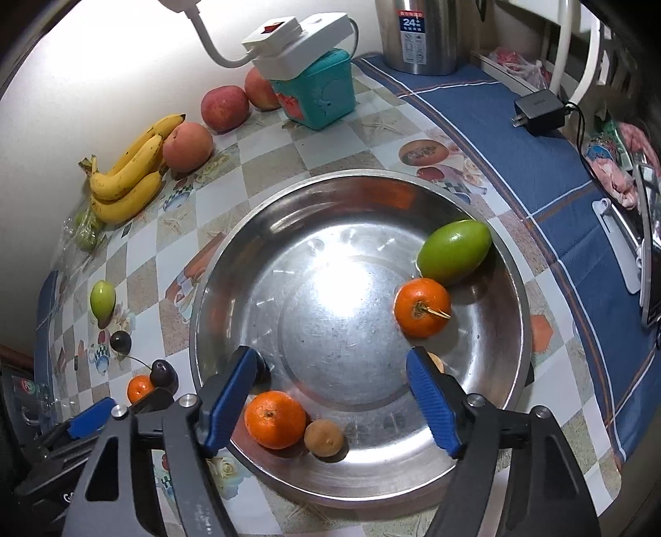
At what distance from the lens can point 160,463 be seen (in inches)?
6.61

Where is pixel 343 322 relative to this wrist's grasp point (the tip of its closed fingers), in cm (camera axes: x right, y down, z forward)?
(0.9, -0.8, 5.3)

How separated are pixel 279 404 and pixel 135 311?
0.22m

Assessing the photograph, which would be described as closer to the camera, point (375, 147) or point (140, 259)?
point (375, 147)

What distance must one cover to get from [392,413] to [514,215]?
19.4 centimetres

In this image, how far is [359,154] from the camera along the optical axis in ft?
0.76

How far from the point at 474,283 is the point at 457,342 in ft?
0.14

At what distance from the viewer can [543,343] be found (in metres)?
0.14

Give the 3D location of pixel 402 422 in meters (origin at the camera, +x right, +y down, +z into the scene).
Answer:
(0.050, 0.094, 0.149)

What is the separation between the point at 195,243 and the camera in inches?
9.43

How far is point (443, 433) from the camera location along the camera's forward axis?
0.214 ft

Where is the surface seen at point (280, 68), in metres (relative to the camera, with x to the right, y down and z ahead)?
(-0.045, -0.197, 0.166)

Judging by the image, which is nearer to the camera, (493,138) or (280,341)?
(280,341)

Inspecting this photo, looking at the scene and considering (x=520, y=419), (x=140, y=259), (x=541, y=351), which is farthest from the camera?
(x=140, y=259)

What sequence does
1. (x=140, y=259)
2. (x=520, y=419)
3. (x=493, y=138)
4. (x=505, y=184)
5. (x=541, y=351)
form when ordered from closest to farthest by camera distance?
1. (x=520, y=419)
2. (x=541, y=351)
3. (x=505, y=184)
4. (x=493, y=138)
5. (x=140, y=259)

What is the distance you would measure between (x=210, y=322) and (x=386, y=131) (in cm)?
25.8

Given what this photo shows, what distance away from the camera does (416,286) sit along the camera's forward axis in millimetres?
147

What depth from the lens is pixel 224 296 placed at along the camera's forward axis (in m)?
0.19

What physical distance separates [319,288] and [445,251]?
97 mm

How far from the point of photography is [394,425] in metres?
0.15

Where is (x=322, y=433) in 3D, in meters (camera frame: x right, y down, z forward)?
(-0.004, 0.094, 0.140)

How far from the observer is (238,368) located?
0.306ft

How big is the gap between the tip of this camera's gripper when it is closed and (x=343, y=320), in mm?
55

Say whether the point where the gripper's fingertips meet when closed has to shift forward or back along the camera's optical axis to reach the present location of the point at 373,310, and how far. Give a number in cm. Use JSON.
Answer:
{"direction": "forward", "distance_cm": 5.1}

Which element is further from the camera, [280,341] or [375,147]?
[375,147]

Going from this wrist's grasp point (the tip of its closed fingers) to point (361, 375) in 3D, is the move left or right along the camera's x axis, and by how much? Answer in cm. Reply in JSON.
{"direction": "right", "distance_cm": 2.1}

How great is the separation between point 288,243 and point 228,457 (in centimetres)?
19.0
